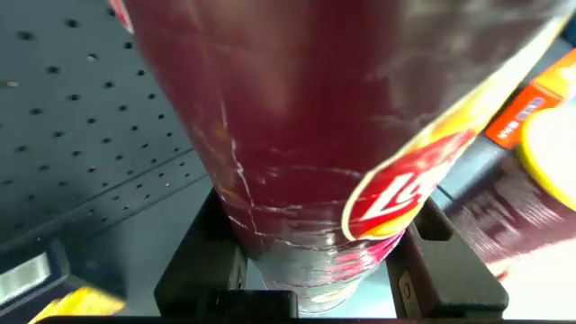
(1) Check whether the distance from the camera to the can located at (x=333, y=136) is below 0.7 in.
Solution: no
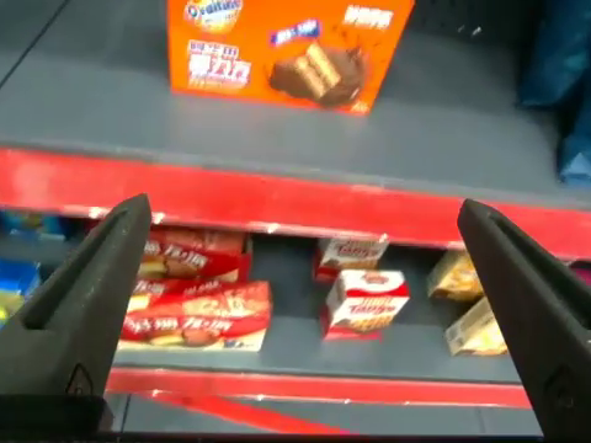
(2) Check whether the distance from the camera to pixel (x=395, y=310) is below 10 in.
Solution: no
